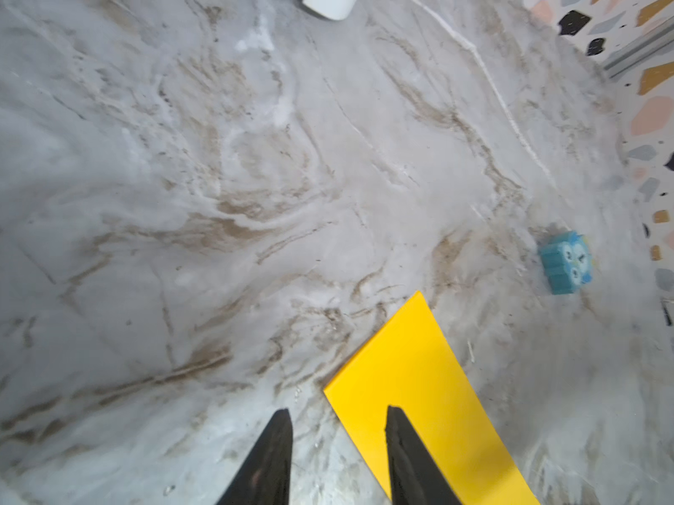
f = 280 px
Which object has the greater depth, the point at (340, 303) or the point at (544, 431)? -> The point at (544, 431).
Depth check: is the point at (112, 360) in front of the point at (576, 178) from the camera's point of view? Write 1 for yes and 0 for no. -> 1
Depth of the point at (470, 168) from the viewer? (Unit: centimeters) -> Around 26.5 cm.
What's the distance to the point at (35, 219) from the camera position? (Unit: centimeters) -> Around 11.6 cm.
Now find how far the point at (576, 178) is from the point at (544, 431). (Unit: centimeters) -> Around 30.3 cm.
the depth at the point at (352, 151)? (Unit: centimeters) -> Around 20.2 cm.
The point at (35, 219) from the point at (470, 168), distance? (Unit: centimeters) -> Around 29.2 cm.
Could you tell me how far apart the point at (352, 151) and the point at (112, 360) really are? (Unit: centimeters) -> Around 17.2 cm.
